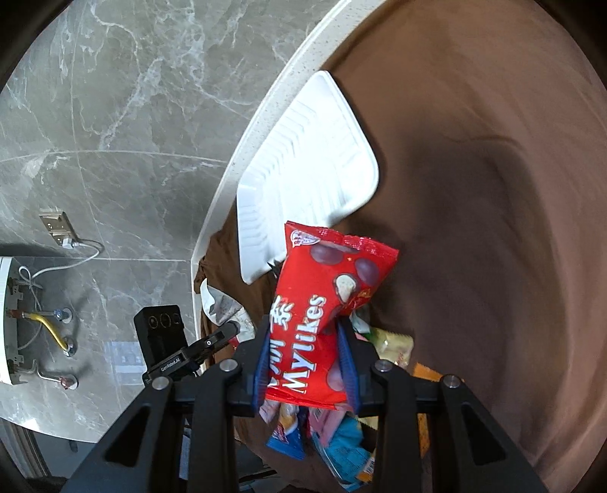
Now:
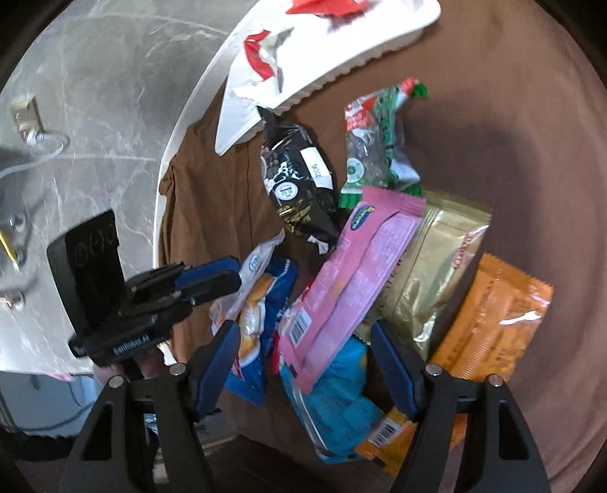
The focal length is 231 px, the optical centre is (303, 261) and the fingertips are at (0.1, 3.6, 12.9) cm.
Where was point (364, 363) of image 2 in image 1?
[359, 428]
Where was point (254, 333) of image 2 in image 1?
[293, 413]
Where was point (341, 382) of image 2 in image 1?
[345, 439]
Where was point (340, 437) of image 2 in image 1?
[347, 470]
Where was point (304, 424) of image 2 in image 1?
[328, 466]
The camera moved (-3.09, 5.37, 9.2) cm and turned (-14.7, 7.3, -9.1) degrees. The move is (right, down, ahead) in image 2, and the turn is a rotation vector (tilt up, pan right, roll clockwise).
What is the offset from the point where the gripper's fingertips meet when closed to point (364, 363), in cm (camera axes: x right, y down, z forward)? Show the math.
Match in image 1: (359, 428)
Lens distortion: large, but it has little effect on this depth
With the camera's turn undone = (359, 428) rotated by (14.7, -7.3, 9.1) degrees = (305, 352)
Parallax in x = 305 - 364 = -59 px
Pixels from centre = 305 - 303 = 2 px
Depth = (focal length * move right - pixels from centre * move ahead) / parallax = (231 * (-3.09) - 2 * 9.2) / (-59) = (-713.79 - 18.4) / (-59) = -732.19 / (-59) = 12.4 cm
Right of the camera: about 3.6 cm
Down from the camera: about 6.1 cm
From the fingertips = (right, down, depth) - fingertips = (3.6, 6.1, 12.4) - (0.1, 3.6, 12.9) = (3.5, 2.5, -0.5) cm
Would closing now pinch that exact spot? no
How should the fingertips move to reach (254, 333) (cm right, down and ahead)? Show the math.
Match in image 1: (293, 413)
Lens distortion: too large to triangulate
Estimated depth: about 18.2 cm
Right of the camera: about -4.0 cm
Down from the camera: about 6.0 cm
From the fingertips = (right, down, depth) - fingertips = (-4.0, 6.0, 18.2) - (0.1, 3.6, 12.9) = (-4.1, 2.4, 5.3) cm
Would closing now pinch that exact spot? no
